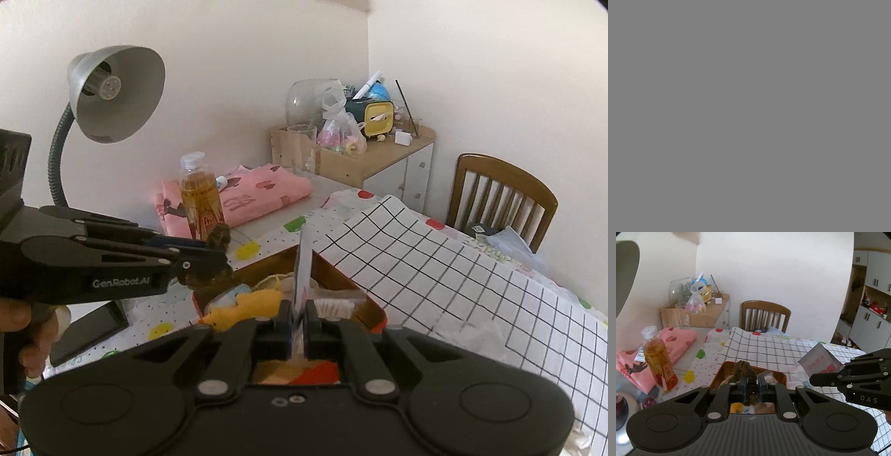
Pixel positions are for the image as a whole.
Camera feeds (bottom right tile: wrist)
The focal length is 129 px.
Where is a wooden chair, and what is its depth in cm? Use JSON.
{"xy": [763, 315], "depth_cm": 119.6}
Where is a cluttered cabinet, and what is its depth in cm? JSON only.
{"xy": [693, 313], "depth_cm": 61.5}
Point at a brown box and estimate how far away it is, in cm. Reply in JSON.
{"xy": [717, 378], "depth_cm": 31.6}
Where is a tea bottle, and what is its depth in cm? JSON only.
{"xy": [658, 359], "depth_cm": 25.1}
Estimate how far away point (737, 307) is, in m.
1.21
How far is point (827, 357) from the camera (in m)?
0.15
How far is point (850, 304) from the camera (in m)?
2.33
